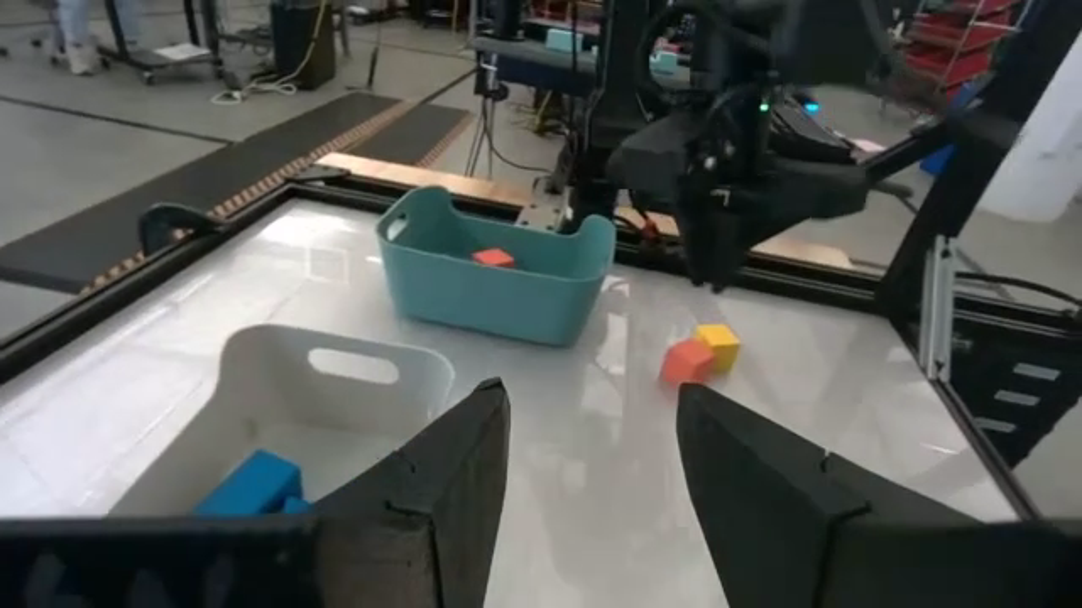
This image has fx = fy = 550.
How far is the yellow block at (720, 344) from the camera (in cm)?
50.3
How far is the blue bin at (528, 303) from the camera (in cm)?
46.9
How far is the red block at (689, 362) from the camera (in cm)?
48.0
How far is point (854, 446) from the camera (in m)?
0.456
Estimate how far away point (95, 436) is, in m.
0.361
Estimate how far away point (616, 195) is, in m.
0.628
